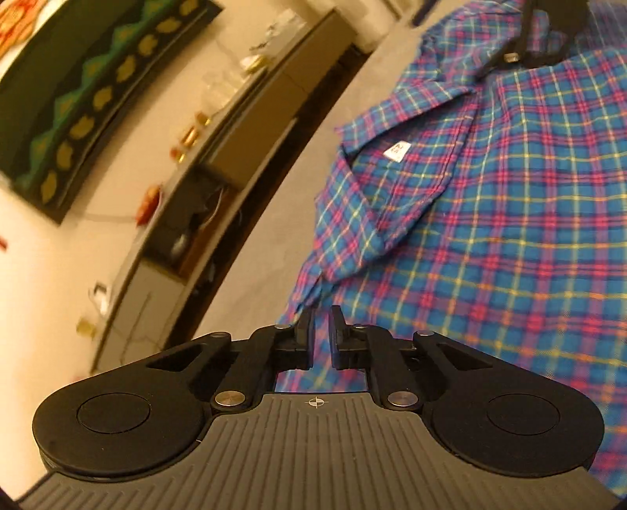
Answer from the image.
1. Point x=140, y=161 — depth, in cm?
127.7 centimetres or so.
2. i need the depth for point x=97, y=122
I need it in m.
It's about 1.004 metres away.
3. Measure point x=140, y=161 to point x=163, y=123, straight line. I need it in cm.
23.3 centimetres
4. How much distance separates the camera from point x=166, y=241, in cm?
It's 139.3 centimetres away.
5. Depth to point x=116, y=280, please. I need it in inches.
Estimated at 48.0 inches.
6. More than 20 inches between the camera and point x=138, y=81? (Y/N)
Y.
